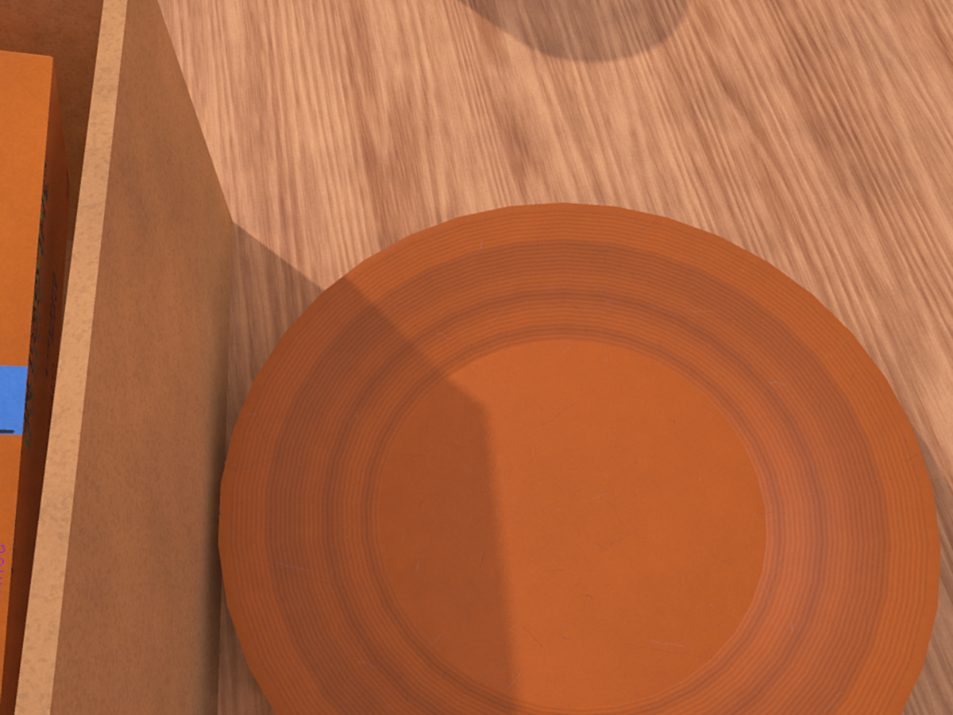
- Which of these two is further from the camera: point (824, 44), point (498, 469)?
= point (824, 44)
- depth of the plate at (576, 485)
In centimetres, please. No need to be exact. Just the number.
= 31
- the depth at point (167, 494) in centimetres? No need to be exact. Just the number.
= 25
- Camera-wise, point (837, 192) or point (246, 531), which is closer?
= point (246, 531)
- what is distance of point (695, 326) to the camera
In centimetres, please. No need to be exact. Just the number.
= 33
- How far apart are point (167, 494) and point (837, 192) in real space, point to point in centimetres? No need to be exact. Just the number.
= 26
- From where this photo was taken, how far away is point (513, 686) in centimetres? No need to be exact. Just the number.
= 28
